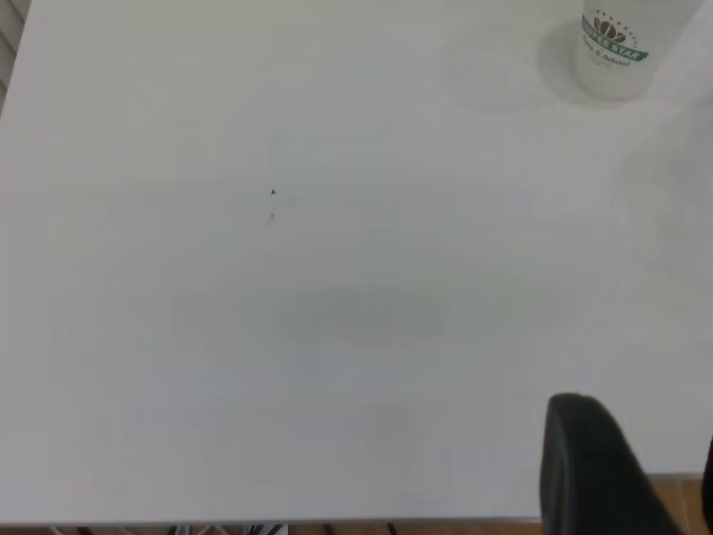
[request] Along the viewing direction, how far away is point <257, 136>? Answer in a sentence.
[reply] It's about 59.2 cm away.
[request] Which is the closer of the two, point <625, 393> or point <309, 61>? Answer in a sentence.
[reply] Point <625, 393> is nearer the lens.
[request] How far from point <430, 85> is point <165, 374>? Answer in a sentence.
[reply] My estimate is 30.5 cm.
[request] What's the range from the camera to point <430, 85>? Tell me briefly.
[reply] Somewhere near 60.7 cm.
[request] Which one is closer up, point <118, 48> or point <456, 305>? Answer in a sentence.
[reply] Point <456, 305> is closer to the camera.
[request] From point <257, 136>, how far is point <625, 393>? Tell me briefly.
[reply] About 33.0 cm apart.
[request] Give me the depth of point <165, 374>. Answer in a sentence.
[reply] I'd estimate 50.8 cm.
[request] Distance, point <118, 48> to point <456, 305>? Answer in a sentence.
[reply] I'd say 36.1 cm.
